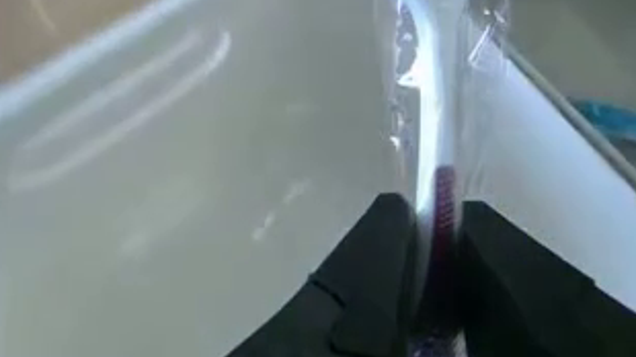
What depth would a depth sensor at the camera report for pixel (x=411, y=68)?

11 centimetres

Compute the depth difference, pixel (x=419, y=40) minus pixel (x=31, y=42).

-14 centimetres

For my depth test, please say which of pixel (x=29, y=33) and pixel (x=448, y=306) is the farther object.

pixel (x=29, y=33)

